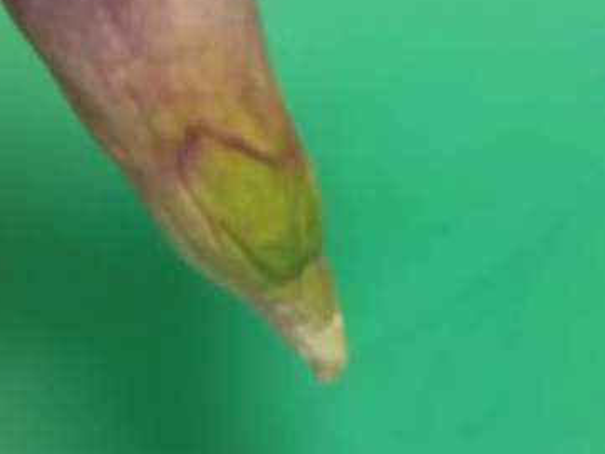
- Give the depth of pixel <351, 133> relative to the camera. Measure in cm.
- About 39.0 centimetres.
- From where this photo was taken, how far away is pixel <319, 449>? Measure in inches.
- The depth is 15.1 inches.
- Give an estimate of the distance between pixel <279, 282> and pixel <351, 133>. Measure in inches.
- Roughly 8.9 inches.
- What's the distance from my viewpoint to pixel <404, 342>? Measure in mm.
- Roughly 388 millimetres.
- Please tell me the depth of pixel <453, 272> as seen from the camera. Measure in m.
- It's 0.391 metres away.
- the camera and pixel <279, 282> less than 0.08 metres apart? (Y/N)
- N
